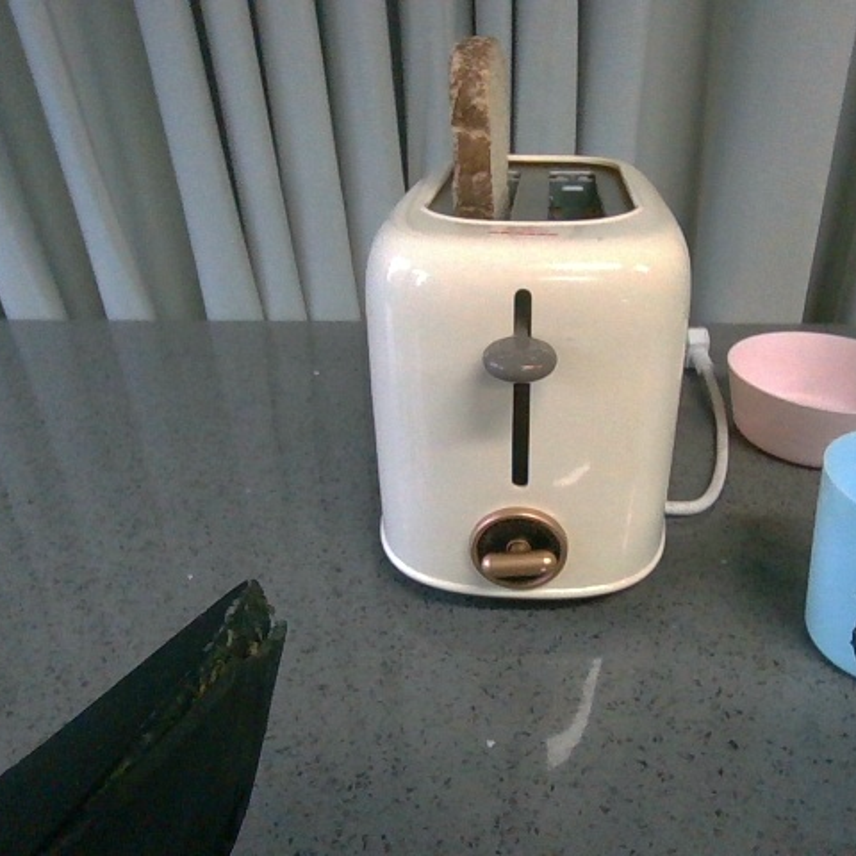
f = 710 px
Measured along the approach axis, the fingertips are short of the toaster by 15.4 centimeters.
